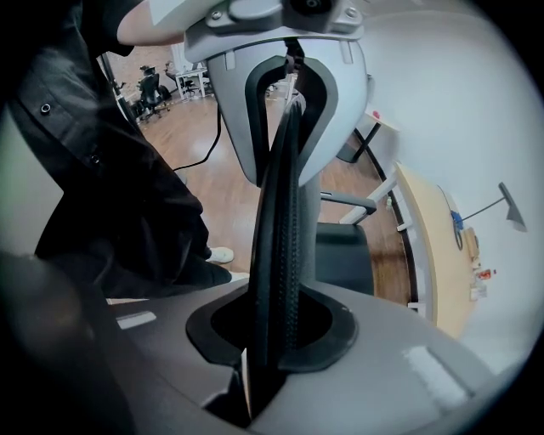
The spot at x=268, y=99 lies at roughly 245 centimeters from the camera.
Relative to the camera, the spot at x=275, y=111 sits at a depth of 216 centimeters.
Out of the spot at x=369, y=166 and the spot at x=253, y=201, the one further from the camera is the spot at x=369, y=166.
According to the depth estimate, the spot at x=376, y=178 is 155 centimeters from the camera.
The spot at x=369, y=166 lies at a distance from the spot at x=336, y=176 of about 82 centimeters.
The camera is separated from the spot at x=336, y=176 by 144 centimeters.
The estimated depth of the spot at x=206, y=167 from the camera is 129 centimeters.
